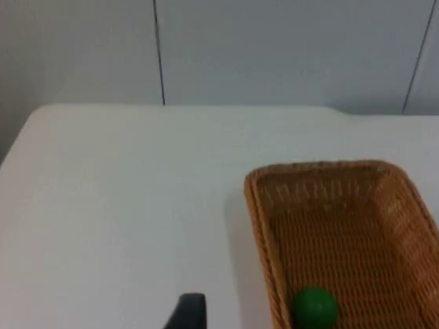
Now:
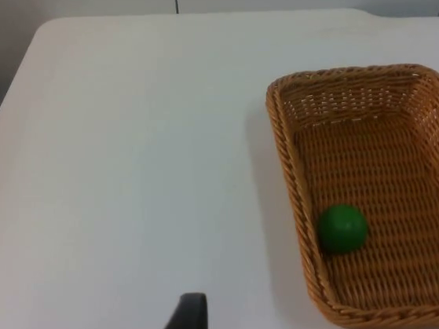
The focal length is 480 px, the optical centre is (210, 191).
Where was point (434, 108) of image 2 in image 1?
[398, 200]
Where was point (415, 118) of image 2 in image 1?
[382, 209]
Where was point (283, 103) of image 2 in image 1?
[260, 191]
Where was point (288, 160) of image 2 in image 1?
[264, 244]
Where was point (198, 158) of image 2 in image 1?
[179, 237]
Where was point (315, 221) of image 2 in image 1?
[289, 300]
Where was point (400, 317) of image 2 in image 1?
out of view
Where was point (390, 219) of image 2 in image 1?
[360, 302]
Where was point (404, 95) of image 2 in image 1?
[370, 187]
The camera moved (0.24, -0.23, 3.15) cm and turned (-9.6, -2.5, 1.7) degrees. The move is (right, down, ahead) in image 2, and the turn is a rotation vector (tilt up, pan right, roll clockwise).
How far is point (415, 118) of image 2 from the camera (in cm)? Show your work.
Match in image 1: (382, 209)
Lens distortion: small
Corrected for the turn = (382, 209) rotated by (9.6, 2.5, -1.7) degrees = (407, 122)
Parallax in x = 407 - 415 = -8 px, too small to triangulate
Estimated depth ≈ 56.1 cm
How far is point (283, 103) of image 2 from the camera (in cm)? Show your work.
Match in image 1: (260, 191)
Lens distortion: small
Corrected for the turn = (260, 191) rotated by (9.6, 2.5, -1.7) degrees = (281, 108)
Parallax in y = 108 - 103 = 5 px, too small to triangulate
Estimated depth ≈ 54.3 cm
